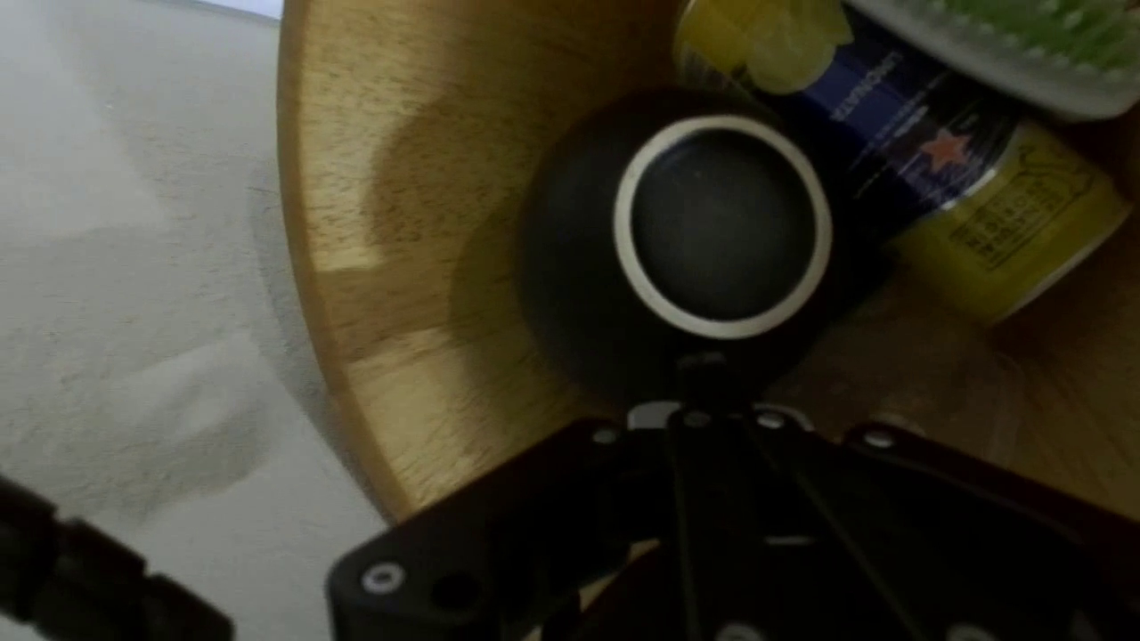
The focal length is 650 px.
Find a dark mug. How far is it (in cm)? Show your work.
Location: (690, 256)
Edges: (555, 362), (795, 144)
Apparent span = √((795 - 555)² + (362 - 144)²) = 324 px
Actual span ≈ 9.0 cm
Distance from the camera = focal length × actual span / apparent span = 650 × 9.0 / 324 = 18.1 cm
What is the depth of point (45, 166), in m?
0.30
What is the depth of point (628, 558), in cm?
12.1
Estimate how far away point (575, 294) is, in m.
0.18
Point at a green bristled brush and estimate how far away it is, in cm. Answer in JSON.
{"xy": [1051, 50], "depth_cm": 17.1}
